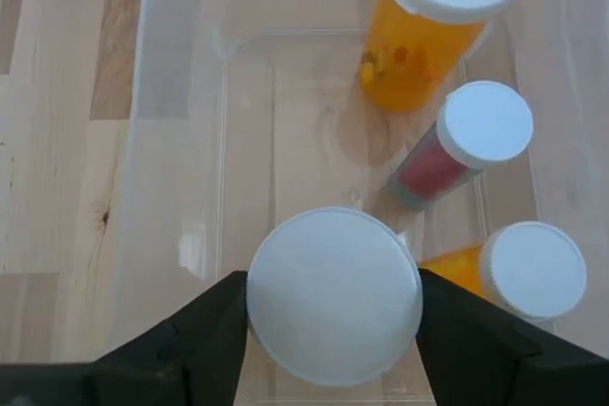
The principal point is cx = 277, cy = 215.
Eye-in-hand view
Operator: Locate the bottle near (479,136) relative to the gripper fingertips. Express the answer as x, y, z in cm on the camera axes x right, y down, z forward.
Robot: [4.7, -4.2, 0.1]
